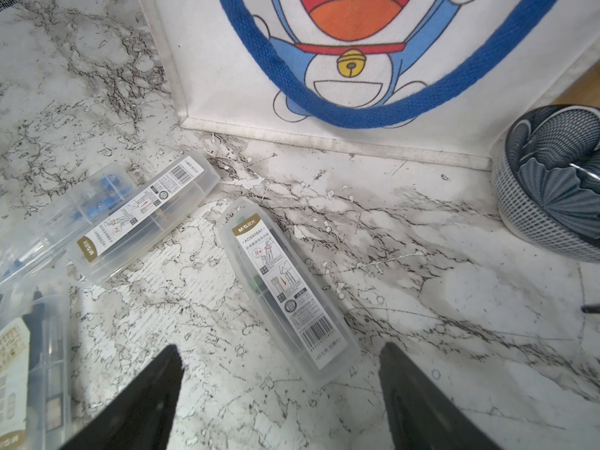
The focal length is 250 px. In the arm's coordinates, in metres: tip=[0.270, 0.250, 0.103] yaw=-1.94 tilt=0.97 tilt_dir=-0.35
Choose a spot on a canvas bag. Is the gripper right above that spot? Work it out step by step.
Canvas bag: at (394, 78)
Going straight down, the gripper lands at: (285, 365)
Offset right in the image ~ 0.081 m
Offset up in the image ~ 0.168 m
Image right, in the arm's axes = (cos(yaw), sin(yaw)) = (cos(-1.94), sin(-1.94)) = (-0.361, -0.933)
Image up, in the arm's axes = (-sin(yaw), cos(yaw)) = (0.933, -0.361)
Move = offset right * image right + offset up * image up = 0.081 * (-0.361, -0.933) + 0.168 * (0.933, -0.361) = (0.128, -0.136) m
New position = tip + move = (0.270, 0.250) + (0.128, -0.136) = (0.398, 0.114) m
Length of the move = sqrt(0.128**2 + (-0.136)**2) = 0.187 m
Lined up (within 0.02 m)? 0.187 >= 0.02, so no
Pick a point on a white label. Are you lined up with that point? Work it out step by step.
White label: at (312, 324)
Going straight down, the gripper lands at: (285, 365)
Offset right in the image ~ 0.018 m
Offset up in the image ~ 0.022 m
Image right, in the arm's axes = (cos(yaw), sin(yaw)) = (cos(-1.94), sin(-1.94)) = (-0.361, -0.933)
Image up, in the arm's axes = (-sin(yaw), cos(yaw)) = (0.933, -0.361)
Move = offset right * image right + offset up * image up = 0.018 * (-0.361, -0.933) + 0.022 * (0.933, -0.361) = (0.014, -0.025) m
New position = tip + move = (0.270, 0.250) + (0.014, -0.025) = (0.284, 0.225) m
Length of the move = sqrt(0.014**2 + (-0.025)**2) = 0.029 m
Lined up (within 0.02 m)? 0.029 >= 0.02, so no
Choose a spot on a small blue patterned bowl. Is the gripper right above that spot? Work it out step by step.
Small blue patterned bowl: at (572, 166)
Going straight down, the gripper lands at: (285, 365)
Offset right in the image ~ 0.233 m
Offset up in the image ~ 0.132 m
Image right, in the arm's axes = (cos(yaw), sin(yaw)) = (cos(-1.94), sin(-1.94)) = (-0.361, -0.933)
Image up, in the arm's axes = (-sin(yaw), cos(yaw)) = (0.933, -0.361)
Move = offset right * image right + offset up * image up = 0.233 * (-0.361, -0.933) + 0.132 * (0.933, -0.361) = (0.039, -0.265) m
New position = tip + move = (0.270, 0.250) + (0.039, -0.265) = (0.309, -0.015) m
Length of the move = sqrt(0.039**2 + (-0.265)**2) = 0.268 m
Lined up (within 0.02 m)? 0.268 >= 0.02, so no
